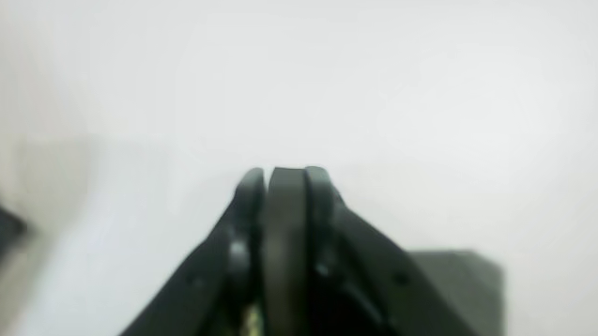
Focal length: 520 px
(1) Compared to the spot at (433, 81), how much farther from the lens is the spot at (176, 16)?
Solution: 23 mm, approximately.
(2) the camera and the spot at (380, 37) less than 300 mm apart? Write 1 for yes and 0 for no.
Solution: 1
(3) Is it the spot at (334, 303) or the spot at (425, 236) that's farther from the camera?
Solution: The spot at (425, 236) sits farther back.
(4) Quick one: depth of the spot at (241, 22)?
Solution: I'd estimate 132 mm.
